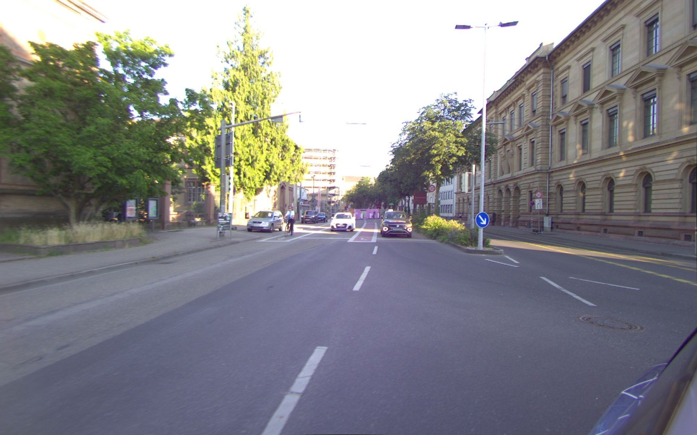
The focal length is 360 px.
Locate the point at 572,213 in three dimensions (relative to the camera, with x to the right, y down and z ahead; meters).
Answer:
(19.52, 0.02, 30.79)

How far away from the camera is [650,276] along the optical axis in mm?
9027

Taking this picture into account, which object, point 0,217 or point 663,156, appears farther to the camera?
point 663,156

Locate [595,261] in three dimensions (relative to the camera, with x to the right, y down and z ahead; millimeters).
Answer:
(8181, 1524, 11735)

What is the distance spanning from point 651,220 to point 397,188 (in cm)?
3937

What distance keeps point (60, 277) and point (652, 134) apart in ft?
98.4

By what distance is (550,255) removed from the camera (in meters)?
13.1

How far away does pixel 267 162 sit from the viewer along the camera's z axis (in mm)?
33790

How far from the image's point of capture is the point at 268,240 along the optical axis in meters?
18.6

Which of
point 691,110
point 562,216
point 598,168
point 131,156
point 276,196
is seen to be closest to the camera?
point 131,156

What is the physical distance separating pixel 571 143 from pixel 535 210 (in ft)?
23.6

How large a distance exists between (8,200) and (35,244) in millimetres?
4460

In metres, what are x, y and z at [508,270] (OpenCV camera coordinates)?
(4.23, 1.43, 9.26)

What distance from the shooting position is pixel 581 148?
29943mm

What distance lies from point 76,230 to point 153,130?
417 centimetres

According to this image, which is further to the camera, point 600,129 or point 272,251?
point 600,129

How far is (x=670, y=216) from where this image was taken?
20.5 meters

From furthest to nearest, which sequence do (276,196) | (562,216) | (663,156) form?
(276,196), (562,216), (663,156)

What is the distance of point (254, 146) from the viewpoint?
30681mm

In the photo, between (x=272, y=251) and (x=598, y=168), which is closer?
(x=272, y=251)

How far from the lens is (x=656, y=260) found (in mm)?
13027

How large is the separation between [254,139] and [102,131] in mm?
19856

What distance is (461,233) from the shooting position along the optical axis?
56.7 ft
